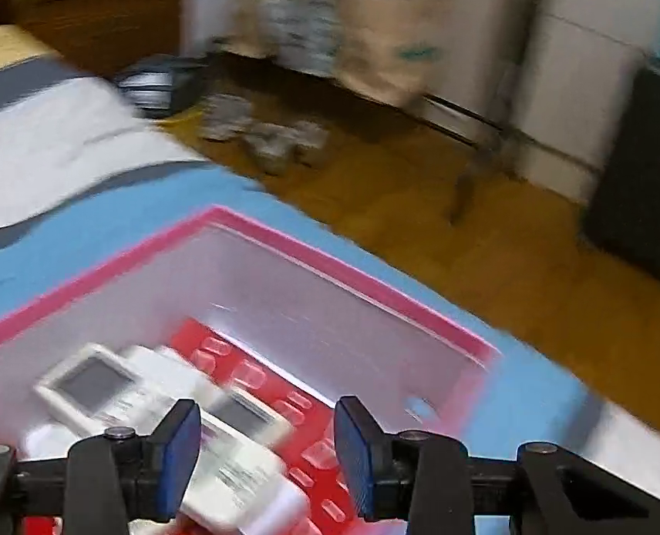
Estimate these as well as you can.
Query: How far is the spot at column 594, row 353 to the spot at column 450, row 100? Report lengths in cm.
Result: 94.4 centimetres
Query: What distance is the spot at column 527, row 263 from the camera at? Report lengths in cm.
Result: 136.3 centimetres
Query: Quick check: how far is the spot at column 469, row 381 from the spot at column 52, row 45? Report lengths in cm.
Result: 110.1 centimetres
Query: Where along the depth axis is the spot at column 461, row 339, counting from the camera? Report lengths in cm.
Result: 31.9 centimetres
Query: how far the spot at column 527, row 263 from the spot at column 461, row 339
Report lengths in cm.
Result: 112.4 centimetres
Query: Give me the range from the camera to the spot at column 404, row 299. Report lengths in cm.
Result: 33.4 centimetres
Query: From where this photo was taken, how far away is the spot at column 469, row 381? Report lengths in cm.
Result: 31.5 centimetres
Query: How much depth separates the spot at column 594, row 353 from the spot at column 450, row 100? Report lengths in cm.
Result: 59.3 centimetres
